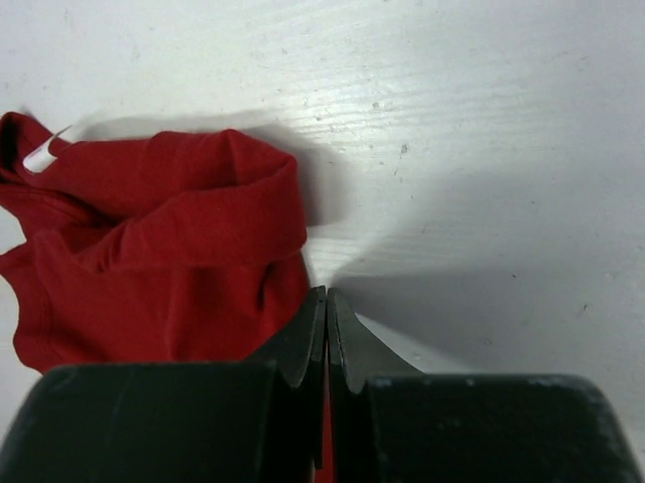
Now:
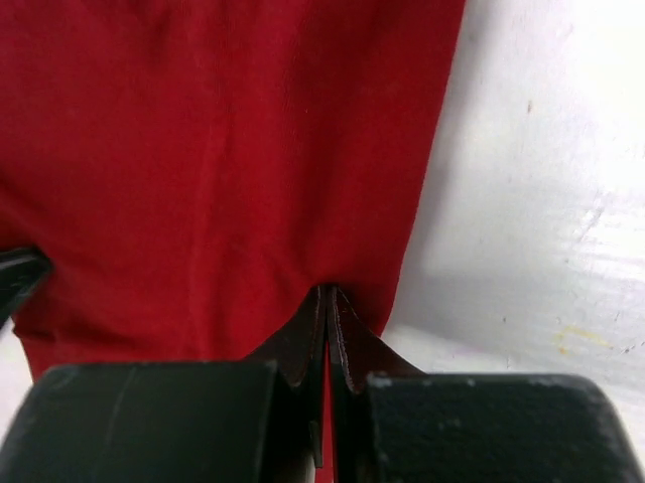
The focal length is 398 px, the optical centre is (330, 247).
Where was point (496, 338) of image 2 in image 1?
out of view
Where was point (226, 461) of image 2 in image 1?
on the gripper
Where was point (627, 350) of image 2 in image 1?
out of view
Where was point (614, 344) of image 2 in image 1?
out of view
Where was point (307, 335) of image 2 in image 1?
on the gripper
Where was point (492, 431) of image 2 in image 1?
on the gripper
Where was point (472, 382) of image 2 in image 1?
on the gripper
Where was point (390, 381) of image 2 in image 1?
on the gripper
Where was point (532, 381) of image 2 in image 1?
on the gripper
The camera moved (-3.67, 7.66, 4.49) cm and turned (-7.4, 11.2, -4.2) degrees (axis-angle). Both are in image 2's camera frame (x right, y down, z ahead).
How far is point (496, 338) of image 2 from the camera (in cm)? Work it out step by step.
Same point in image 1: out of view, so can't triangulate
Depth ≈ 13.4 cm
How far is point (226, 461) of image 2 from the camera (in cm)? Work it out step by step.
Same point in image 1: it moves with the camera, so can't triangulate
Depth ≈ 2.9 cm
